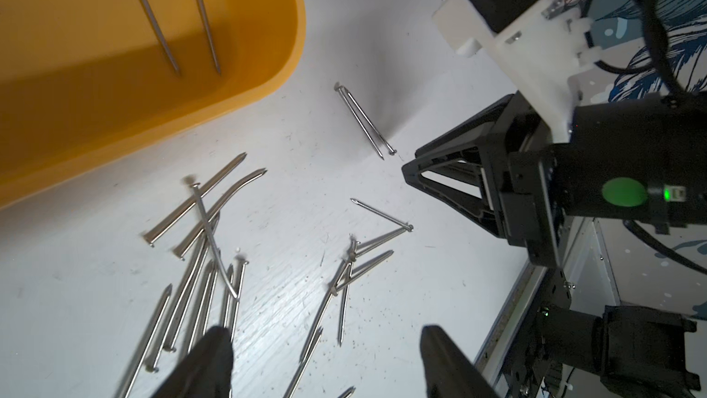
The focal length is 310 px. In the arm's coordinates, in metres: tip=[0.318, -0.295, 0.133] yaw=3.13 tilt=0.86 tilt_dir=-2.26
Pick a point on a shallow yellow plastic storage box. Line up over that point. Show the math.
Shallow yellow plastic storage box: pixel (37, 85)
Spot straight below the gripper: (215, 279)
Offset right in the image: about -0.091 m
Offset up in the image: about 0.093 m
Image right, in the arm's axes = (cos(yaw), sin(yaw)) = (cos(3.13), sin(3.13)) = (-1.000, 0.012)
Image up, in the arm's axes = (-sin(yaw), cos(yaw)) = (-0.012, -1.000)
Move = offset right * image right + offset up * image up = -0.091 * (-1.000, 0.012) + 0.093 * (-0.012, -1.000) = (0.090, -0.094) m
Goal = tip + move = (0.318, -0.295) + (0.090, -0.094) = (0.408, -0.389) m
Length of the move = sqrt(0.090^2 + (-0.094)^2) = 0.130 m
Already lined up (within 0.02 m)? 0.130 >= 0.02, so no
